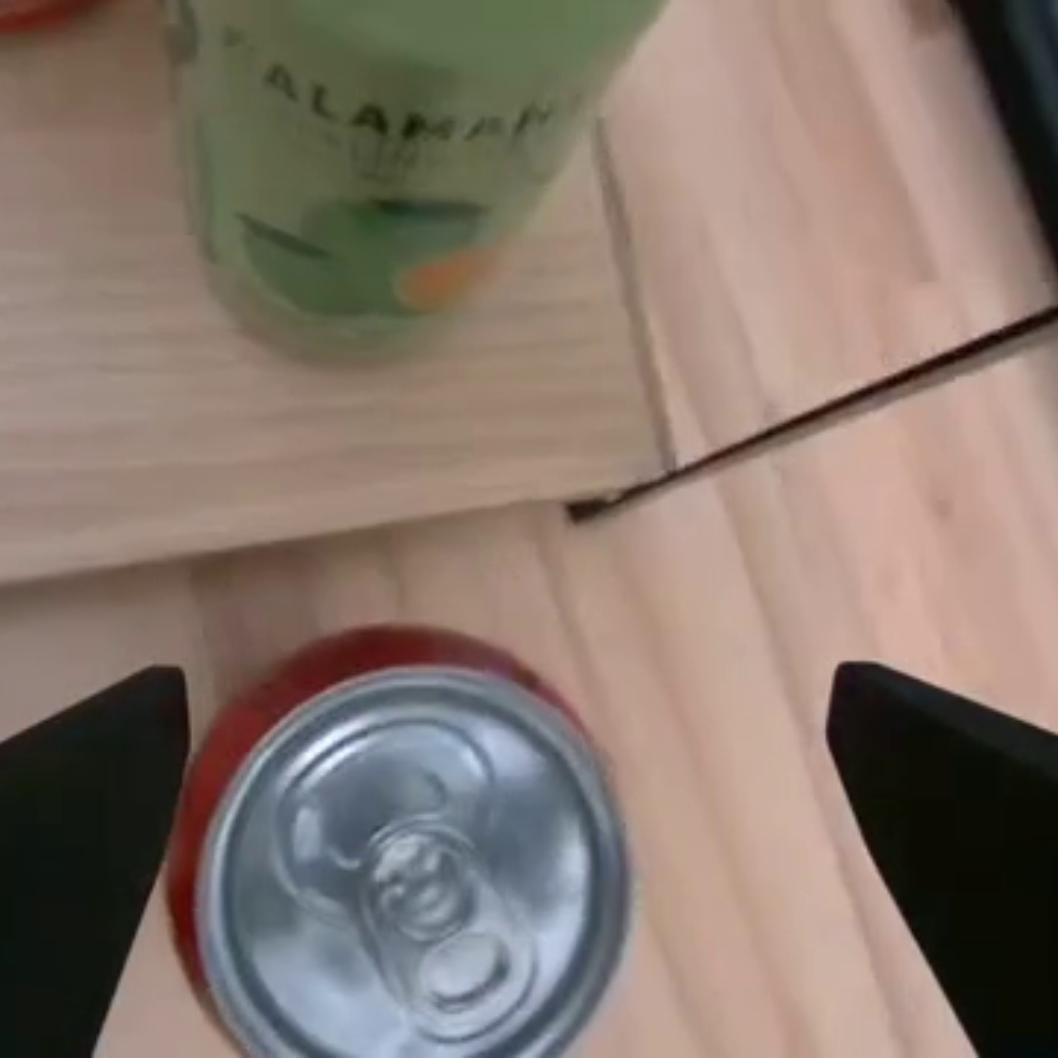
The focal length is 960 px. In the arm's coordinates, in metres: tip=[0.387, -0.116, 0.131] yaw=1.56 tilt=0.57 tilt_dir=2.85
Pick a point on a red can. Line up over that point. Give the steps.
Red can: pixel (412, 856)
Going straight down, the gripper lands at: (498, 698)
Gap right in the image ≈ -0.011 m
Gap up in the image ≈ -0.019 m
Image right, in the arm's axes = (cos(yaw), sin(yaw)) = (cos(1.56), sin(1.56)) = (0.011, 1.000)
Image up, in the arm's axes = (-sin(yaw), cos(yaw)) = (-1.000, 0.011)
Move = gap right × image right + gap up × image up = -0.011 × (0.011, 1.000) + (-0.019) × (-1.000, 0.011) = (0.019, -0.011) m
New position = tip + move = (0.387, -0.116) + (0.019, -0.011) = (0.406, -0.127) m
Length of the move = √(0.019² + (-0.011)²) = 0.022 m
Lined up before the move (within 0.02 m)? 0.022 ≥ 0.02, so no
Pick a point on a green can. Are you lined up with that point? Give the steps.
Green can: pixel (383, 148)
Going straight down, the gripper lands at: (498, 698)
Gap right in the image ≈ -0.017 m
Gap up in the image ≈ 0.068 m
Image right, in the arm's axes = (cos(yaw), sin(yaw)) = (cos(1.56), sin(1.56)) = (0.011, 1.000)
Image up, in the arm's axes = (-sin(yaw), cos(yaw)) = (-1.000, 0.011)
Move = gap right × image right + gap up × image up = -0.017 × (0.011, 1.000) + 0.068 × (-1.000, 0.011) = (-0.068, -0.016) m
New position = tip + move = (0.387, -0.116) + (-0.068, -0.016) = (0.319, -0.132) m
Length of the move = √((-0.068)² + (-0.016)²) = 0.070 m
Lined up (within 0.02 m)? 0.070 ≥ 0.02, so no
